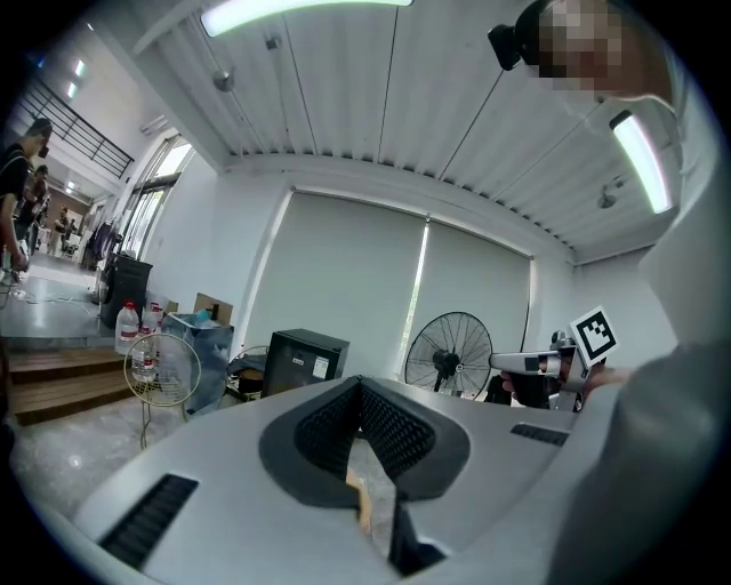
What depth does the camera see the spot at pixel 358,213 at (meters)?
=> Maybe 1.960 m.
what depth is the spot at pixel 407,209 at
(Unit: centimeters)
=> Approximately 194.9 cm.
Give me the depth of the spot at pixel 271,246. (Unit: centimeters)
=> Looks like 188.0 cm.
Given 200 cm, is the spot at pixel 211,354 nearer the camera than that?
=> Yes.
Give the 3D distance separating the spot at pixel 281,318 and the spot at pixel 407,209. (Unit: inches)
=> About 76.1 in apart.
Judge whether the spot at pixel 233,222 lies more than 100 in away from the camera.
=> No.
